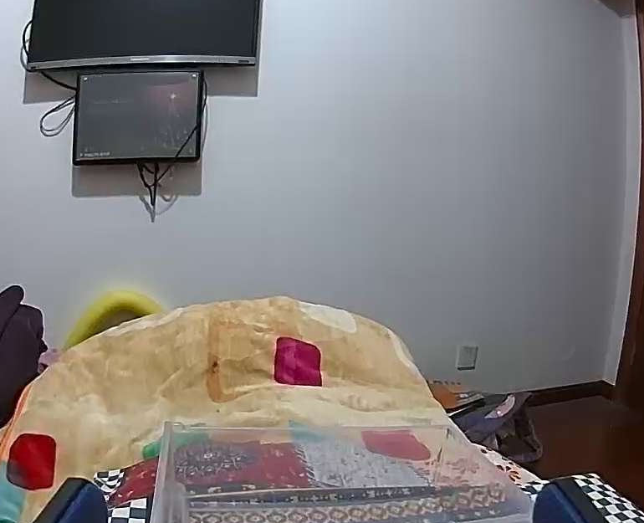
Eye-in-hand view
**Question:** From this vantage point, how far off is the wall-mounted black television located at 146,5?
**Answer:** ~4.7 feet.

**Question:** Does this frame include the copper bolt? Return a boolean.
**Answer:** False

